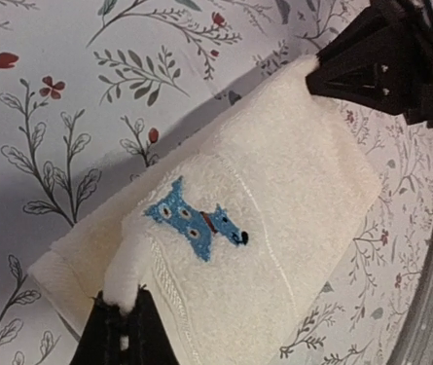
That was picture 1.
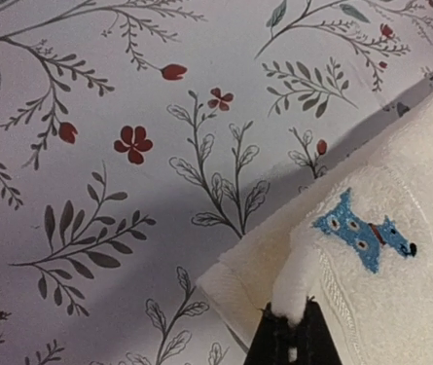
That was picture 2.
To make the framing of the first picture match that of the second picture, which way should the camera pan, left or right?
Left
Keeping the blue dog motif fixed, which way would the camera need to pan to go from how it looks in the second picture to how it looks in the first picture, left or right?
Right
